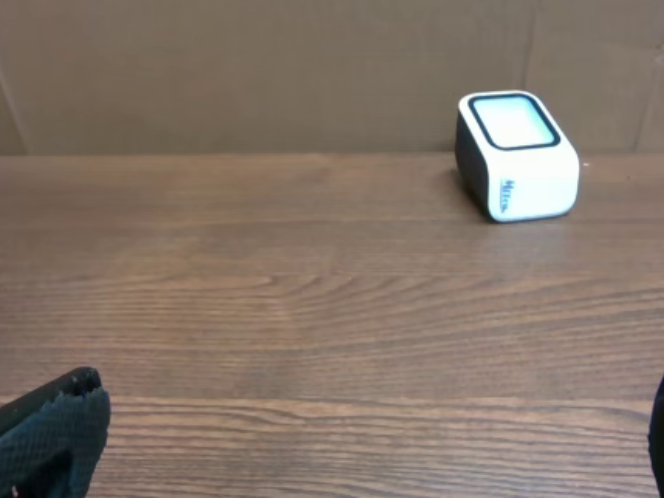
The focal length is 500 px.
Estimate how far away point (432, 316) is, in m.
0.360
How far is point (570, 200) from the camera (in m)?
0.469
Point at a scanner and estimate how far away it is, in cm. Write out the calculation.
Pixel: (516, 156)
Endpoints: (455, 156), (578, 156)
Size in pixels = 578 - 455 = 123 px
True size ≈ 11.6 cm
Distance from the camera = focal length * true size / size in pixels = 500 * 11.6 / 123 = 47.2 cm
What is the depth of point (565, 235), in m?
0.448
